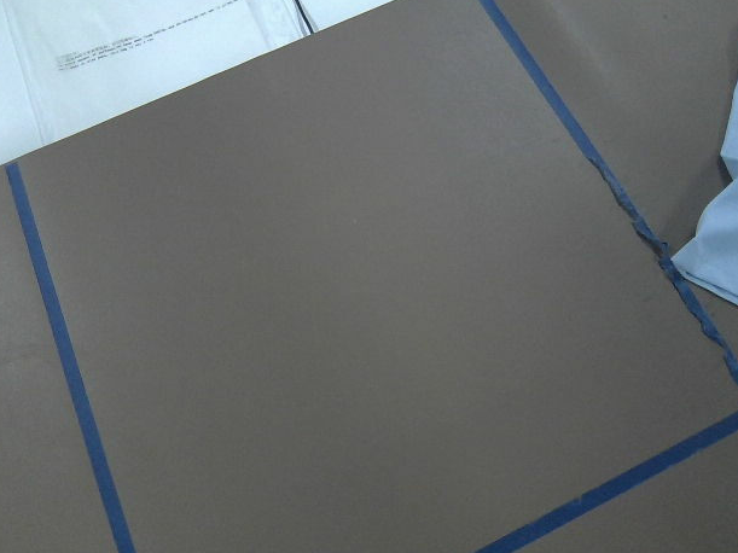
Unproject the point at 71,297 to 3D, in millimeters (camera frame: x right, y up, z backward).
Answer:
(-213, -15, -403)

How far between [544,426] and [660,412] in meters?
0.076

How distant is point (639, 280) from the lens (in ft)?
1.278

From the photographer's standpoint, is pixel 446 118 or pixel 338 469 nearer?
pixel 338 469

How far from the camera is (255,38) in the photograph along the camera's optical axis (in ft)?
1.935

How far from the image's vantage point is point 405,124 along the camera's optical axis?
0.434 metres

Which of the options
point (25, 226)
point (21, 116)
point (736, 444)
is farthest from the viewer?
point (21, 116)

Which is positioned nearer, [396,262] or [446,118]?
[396,262]

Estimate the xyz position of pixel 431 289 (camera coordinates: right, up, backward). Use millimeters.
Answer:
(44, -9, -394)

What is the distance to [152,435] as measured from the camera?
0.372 meters

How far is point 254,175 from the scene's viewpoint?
426 millimetres

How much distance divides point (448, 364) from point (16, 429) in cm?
29.4

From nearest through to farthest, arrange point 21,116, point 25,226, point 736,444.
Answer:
point 736,444, point 25,226, point 21,116

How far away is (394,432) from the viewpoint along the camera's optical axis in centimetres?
36.7

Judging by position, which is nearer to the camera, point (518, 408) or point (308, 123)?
point (518, 408)

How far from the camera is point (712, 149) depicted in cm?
41.7

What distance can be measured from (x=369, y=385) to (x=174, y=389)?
0.132 m

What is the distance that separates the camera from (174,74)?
0.579m

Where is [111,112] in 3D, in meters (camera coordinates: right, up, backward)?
(-0.260, 0.166, -0.568)

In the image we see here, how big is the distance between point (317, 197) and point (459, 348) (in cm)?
15.2

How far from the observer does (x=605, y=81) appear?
43.8 cm

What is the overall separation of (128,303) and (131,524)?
146 millimetres

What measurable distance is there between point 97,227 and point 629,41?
1.440 ft
